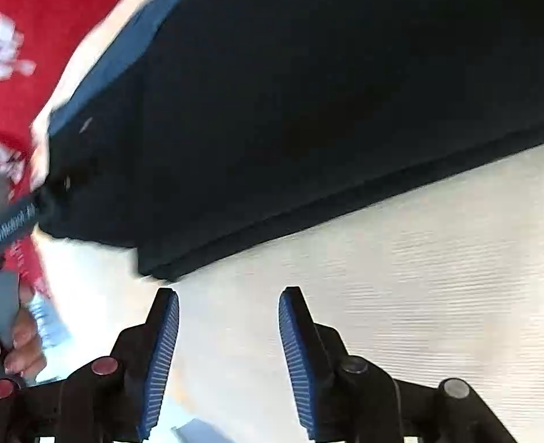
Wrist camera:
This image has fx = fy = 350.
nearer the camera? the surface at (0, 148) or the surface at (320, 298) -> The nearer one is the surface at (320, 298).
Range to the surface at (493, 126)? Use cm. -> Its depth is about 11.6 centimeters.
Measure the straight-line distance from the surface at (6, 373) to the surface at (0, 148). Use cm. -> 95.0 centimeters
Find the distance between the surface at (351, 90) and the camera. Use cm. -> 15.3 centimeters or so.
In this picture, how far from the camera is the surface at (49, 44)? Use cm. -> Its depth is about 36.8 centimeters.
